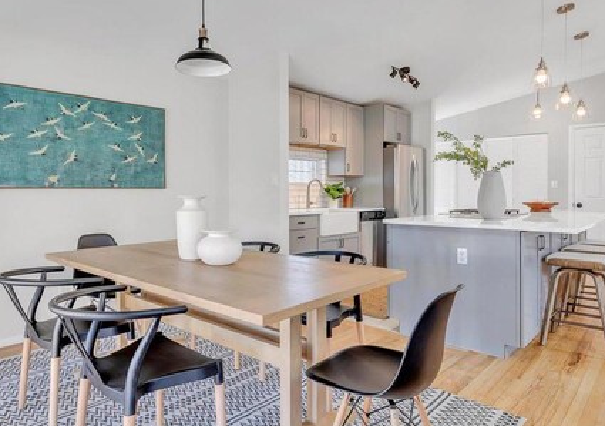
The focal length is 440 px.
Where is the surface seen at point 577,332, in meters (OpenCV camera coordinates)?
(2.06, 0.91, 3.64)

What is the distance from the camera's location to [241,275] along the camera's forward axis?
5.99 ft

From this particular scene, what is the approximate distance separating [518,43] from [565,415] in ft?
12.8

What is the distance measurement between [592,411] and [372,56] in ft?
11.0

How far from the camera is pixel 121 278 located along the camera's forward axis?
1.77 meters

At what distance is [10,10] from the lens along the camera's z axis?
2686 millimetres

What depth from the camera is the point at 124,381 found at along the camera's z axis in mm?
1493

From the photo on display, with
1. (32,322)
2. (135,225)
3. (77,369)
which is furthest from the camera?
(135,225)

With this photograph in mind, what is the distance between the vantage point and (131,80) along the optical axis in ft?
11.9

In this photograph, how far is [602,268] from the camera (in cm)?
308

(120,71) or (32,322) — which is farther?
(120,71)

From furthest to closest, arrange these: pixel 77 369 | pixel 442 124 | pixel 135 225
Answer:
pixel 442 124 > pixel 135 225 > pixel 77 369

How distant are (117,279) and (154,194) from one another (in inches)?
83.5

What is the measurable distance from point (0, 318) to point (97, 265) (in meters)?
1.54

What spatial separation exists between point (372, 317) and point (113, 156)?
254 cm

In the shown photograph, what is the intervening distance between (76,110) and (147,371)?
2.47 meters

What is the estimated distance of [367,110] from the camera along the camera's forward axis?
6.01 m

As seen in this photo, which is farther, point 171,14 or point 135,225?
point 135,225

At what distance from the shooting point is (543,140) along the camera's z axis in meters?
6.78

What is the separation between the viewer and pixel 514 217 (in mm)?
3965

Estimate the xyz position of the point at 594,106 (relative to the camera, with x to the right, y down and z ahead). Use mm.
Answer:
(3858, -1431, 6457)

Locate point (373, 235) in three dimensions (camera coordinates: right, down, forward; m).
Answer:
(0.86, 0.28, 5.68)

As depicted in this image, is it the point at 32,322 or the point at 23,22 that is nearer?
the point at 32,322
